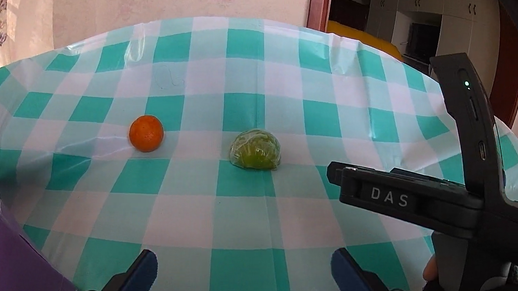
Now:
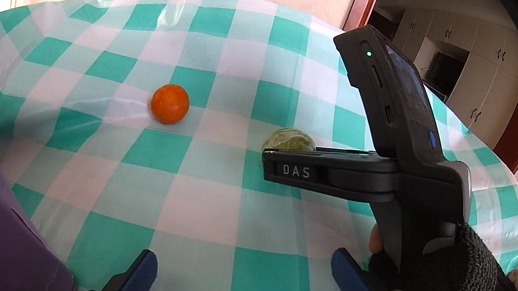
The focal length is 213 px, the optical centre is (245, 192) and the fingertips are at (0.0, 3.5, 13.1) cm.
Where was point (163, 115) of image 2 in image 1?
[141, 144]
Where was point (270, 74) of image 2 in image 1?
[233, 85]
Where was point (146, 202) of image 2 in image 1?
[133, 222]
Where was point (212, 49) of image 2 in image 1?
[176, 74]
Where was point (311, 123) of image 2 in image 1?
[281, 122]
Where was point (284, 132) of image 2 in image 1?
[244, 134]
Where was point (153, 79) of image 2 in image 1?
[129, 113]
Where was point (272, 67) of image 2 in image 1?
[234, 78]
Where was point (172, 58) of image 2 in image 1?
[143, 90]
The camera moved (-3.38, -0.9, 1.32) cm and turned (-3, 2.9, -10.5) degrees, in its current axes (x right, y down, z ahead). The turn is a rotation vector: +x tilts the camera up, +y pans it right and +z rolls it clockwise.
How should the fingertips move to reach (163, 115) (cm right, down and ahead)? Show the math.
Same point in image 1: (141, 144)
Lens distortion: too large to triangulate
Depth: about 20.4 cm
Right of the camera: about -8.7 cm
Down from the camera: about -8.2 cm
From the fingertips = (right, down, depth) - fingertips = (-8.7, -8.2, 20.4) - (0.0, 3.5, 13.1) = (-8.7, -11.7, 7.3) cm
Between the fingers? no
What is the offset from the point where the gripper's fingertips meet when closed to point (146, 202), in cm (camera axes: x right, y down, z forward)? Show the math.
Same point in image 1: (133, 222)
Lens distortion: too large to triangulate
Depth: about 15.0 cm
Right of the camera: about -7.5 cm
Down from the camera: about 0.7 cm
From the fingertips = (right, down, depth) - fingertips = (-7.5, 0.7, 15.0) - (0.0, 3.5, 13.1) = (-7.5, -2.8, 1.9) cm
Between the fingers? no
